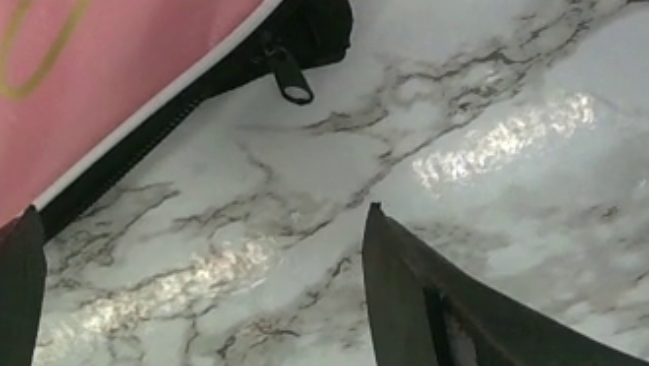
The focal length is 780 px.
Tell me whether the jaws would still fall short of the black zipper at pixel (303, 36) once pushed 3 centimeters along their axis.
Yes.
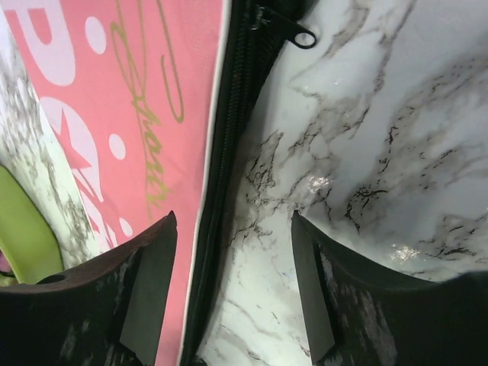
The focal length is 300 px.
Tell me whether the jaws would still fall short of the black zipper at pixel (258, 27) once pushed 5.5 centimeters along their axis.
No.
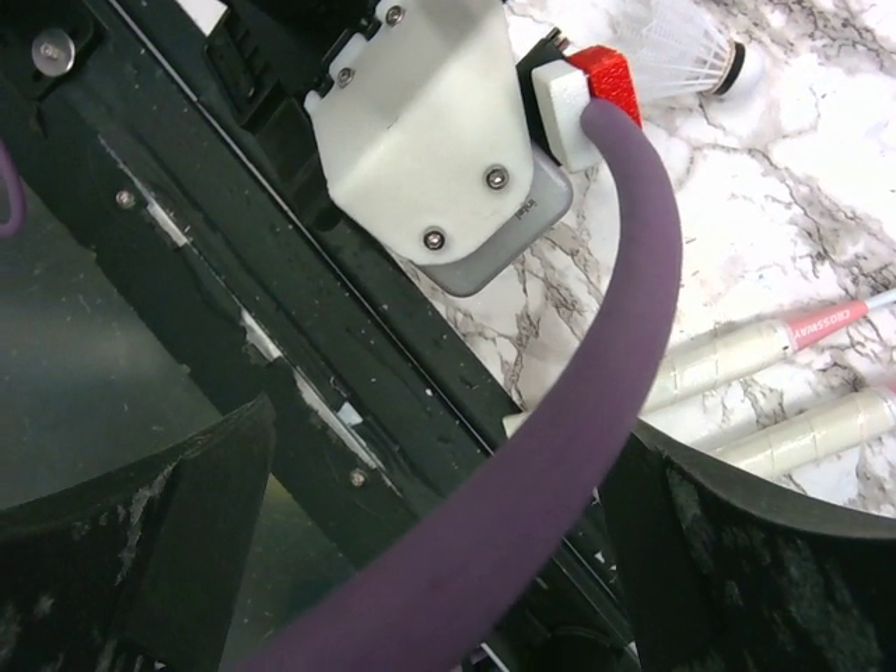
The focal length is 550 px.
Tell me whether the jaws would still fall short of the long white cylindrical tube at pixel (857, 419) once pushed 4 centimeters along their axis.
Yes.
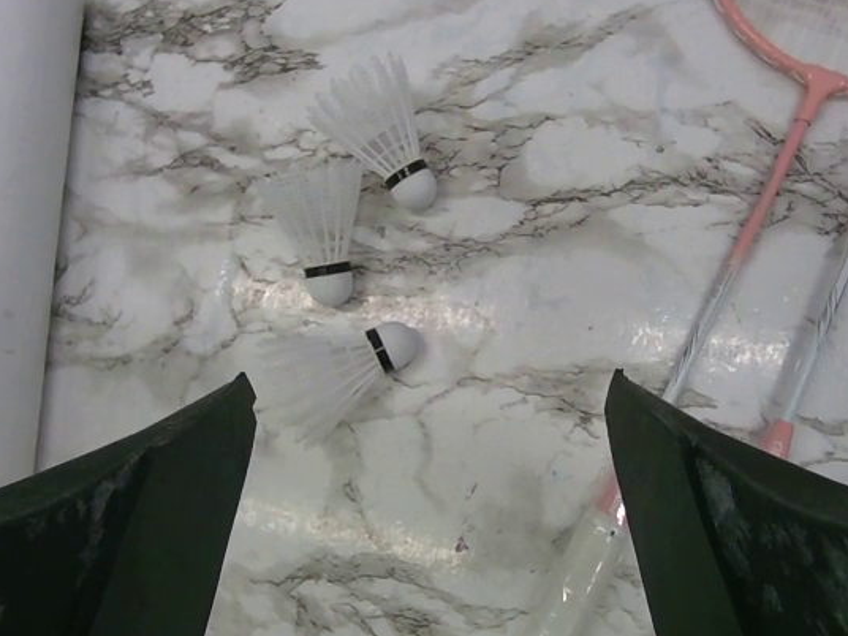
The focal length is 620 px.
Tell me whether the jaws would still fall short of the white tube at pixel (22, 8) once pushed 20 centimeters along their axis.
Yes.
